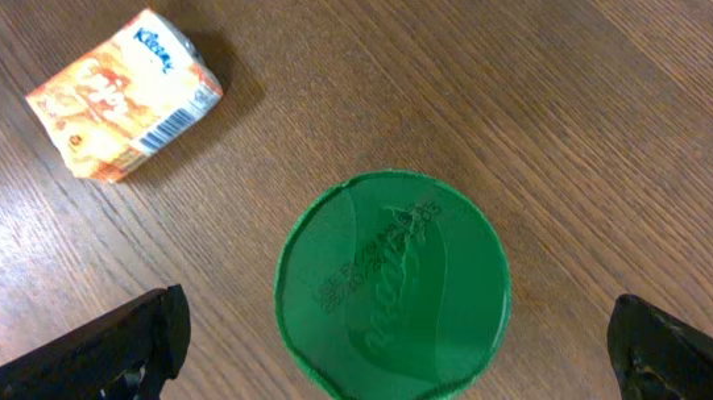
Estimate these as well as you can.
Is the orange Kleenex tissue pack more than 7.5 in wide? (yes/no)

No.

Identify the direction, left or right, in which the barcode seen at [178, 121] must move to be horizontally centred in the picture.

Right.

